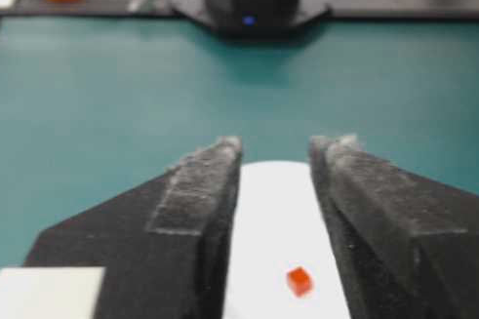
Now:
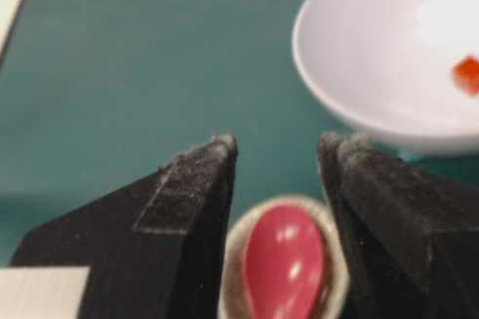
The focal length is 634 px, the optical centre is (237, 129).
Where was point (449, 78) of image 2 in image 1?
[283, 279]
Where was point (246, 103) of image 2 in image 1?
hidden
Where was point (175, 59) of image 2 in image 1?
[70, 208]
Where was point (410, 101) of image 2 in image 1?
[250, 292]
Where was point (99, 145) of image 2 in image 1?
out of view
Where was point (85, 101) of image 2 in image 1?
out of view
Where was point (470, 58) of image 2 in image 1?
[299, 268]
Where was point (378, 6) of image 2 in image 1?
[241, 209]
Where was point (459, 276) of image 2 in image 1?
on the gripper
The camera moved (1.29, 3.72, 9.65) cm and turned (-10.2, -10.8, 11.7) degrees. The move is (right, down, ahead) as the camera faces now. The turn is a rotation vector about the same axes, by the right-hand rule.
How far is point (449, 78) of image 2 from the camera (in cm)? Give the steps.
Same point in image 1: (283, 279)
Lens distortion: small
Without the rotation = (283, 279) rotated by (10.2, 10.8, -11.7) degrees = (422, 142)
Disparity in y = 142 − 78 = 64 px
Pixels from centre = 142 − 129 = 13 px
Depth = (focal length × move down − pixels from centre × move ahead) / disparity = (634 × 3.72 − 13 × 9.65) / 64 = (2358.48 − 125.45) / 64 = 2233.03 / 64 = 34.9 cm
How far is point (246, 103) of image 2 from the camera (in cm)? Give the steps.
Same point in image 1: hidden, so can't triangulate
Estimated depth ≈ 40.3 cm
